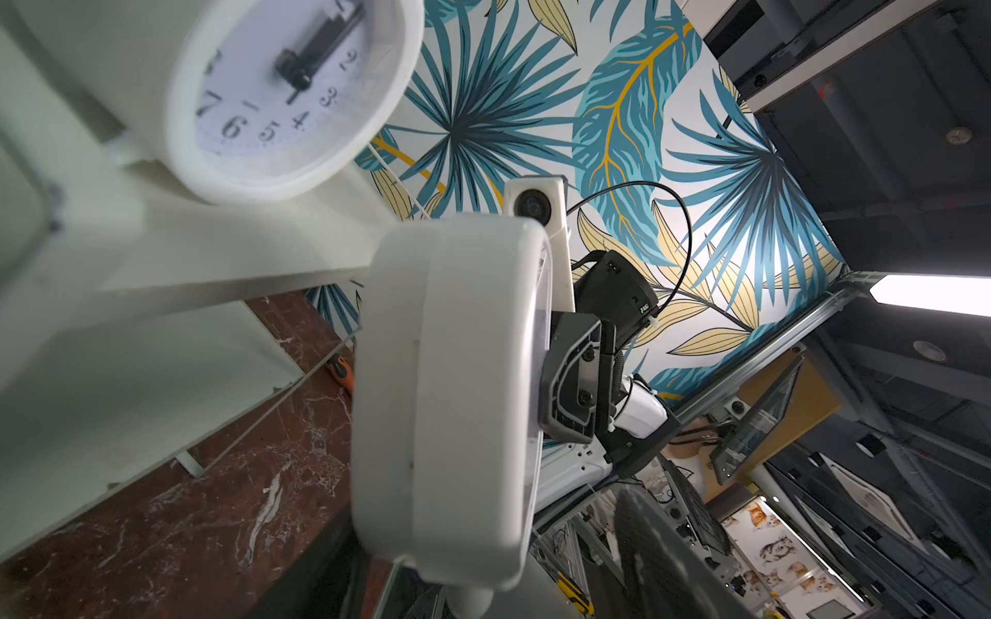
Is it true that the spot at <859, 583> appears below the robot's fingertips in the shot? Yes
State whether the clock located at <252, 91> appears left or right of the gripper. Left
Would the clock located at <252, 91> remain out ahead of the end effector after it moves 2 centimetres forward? Yes
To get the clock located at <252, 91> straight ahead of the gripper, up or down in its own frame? Up
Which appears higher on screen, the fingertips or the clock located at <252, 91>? The clock located at <252, 91>
